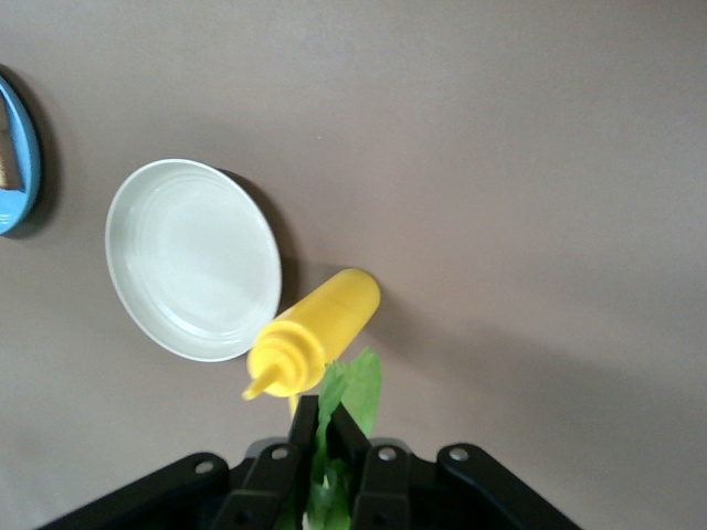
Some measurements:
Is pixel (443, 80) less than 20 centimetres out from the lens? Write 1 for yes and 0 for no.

0

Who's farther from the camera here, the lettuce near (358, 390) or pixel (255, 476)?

the lettuce near (358, 390)

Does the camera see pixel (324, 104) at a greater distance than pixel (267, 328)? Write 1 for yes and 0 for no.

1

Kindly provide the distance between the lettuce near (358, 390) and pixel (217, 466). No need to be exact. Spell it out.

six centimetres

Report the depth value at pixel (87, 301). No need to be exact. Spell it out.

forty-nine centimetres

